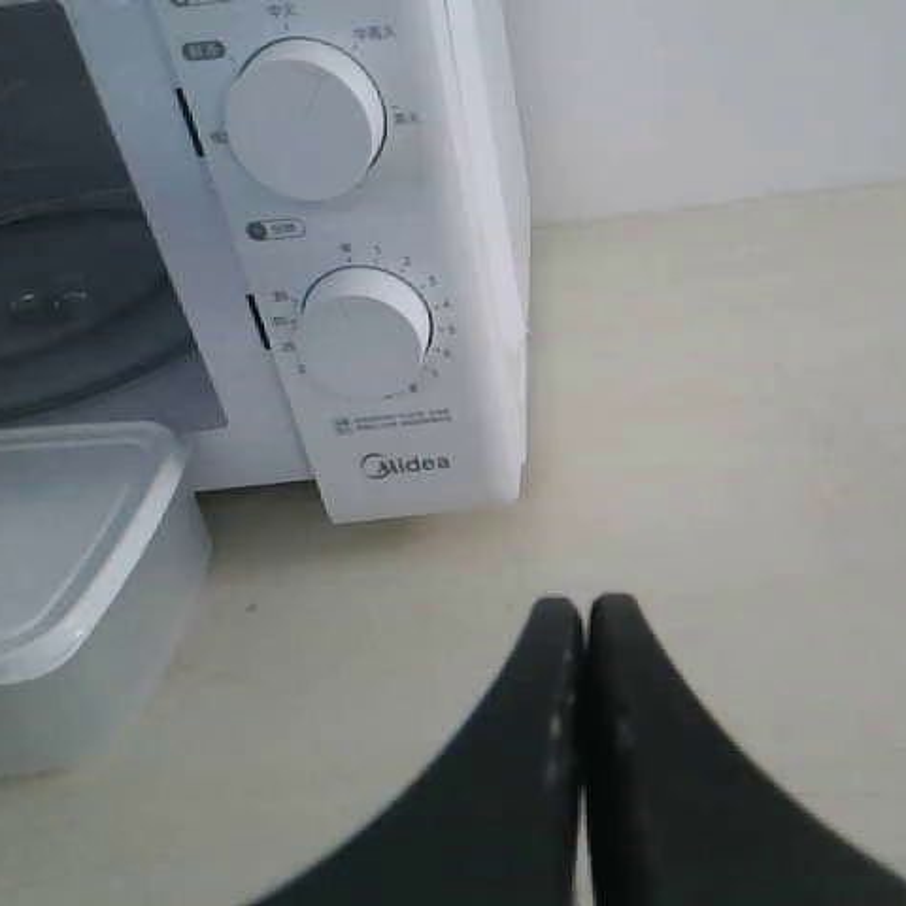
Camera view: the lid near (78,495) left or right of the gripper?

Left

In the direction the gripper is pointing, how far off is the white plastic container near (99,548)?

About 19.9 cm

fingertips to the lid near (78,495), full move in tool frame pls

19.4 cm to the left, 8.3 cm down and 22.9 cm forward

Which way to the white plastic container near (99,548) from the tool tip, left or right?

Left

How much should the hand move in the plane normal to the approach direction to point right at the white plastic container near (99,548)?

17.3 cm to the left and 9.1 cm down

